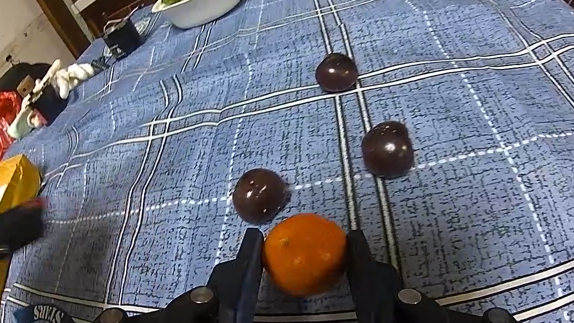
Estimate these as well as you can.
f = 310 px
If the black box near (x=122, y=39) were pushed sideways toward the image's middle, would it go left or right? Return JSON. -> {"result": "right"}
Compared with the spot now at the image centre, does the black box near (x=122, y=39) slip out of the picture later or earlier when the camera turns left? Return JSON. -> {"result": "later"}
